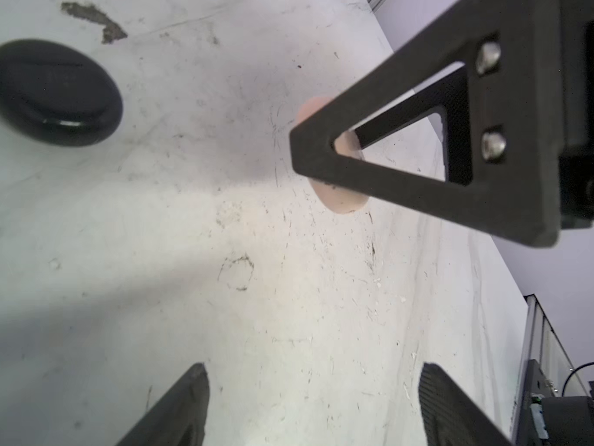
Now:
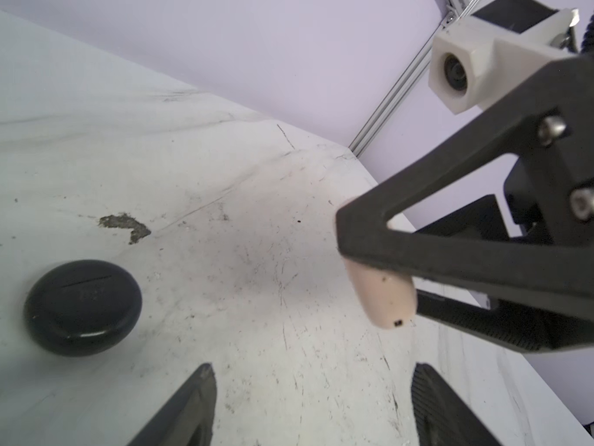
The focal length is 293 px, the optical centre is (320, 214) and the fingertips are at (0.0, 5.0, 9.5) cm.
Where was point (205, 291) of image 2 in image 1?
[194, 115]
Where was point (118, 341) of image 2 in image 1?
[101, 139]
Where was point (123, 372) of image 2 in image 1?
[110, 172]
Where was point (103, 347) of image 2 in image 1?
[84, 141]
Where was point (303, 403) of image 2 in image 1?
[290, 233]
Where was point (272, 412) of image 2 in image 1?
[260, 234]
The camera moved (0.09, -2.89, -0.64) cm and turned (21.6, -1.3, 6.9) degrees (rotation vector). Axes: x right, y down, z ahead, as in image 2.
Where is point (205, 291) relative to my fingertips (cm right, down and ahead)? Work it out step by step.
In image 1: (194, 115)
Lens distortion: small, but non-square pixels can throw off triangulation
Depth ≈ 22.0 cm
Right of the camera ≈ -8.6 cm
Down from the camera ≈ 5.4 cm
From the fingertips = (right, down, depth) - fingertips = (-8.6, 5.4, 22.0) - (0.0, 5.0, 9.5) = (-8.6, 0.4, 12.5) cm
Would closing now pinch that exact spot? no
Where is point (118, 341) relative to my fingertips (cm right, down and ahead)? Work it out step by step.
In image 1: (101, 139)
Lens distortion: small, but non-square pixels can throw off triangulation
Depth ≈ 15.4 cm
Right of the camera ≈ -10.6 cm
Down from the camera ≈ 6.2 cm
From the fingertips = (right, down, depth) - fingertips = (-10.6, 6.2, 15.4) - (0.0, 5.0, 9.5) = (-10.6, 1.2, 5.9) cm
Would closing now pinch that exact spot? no
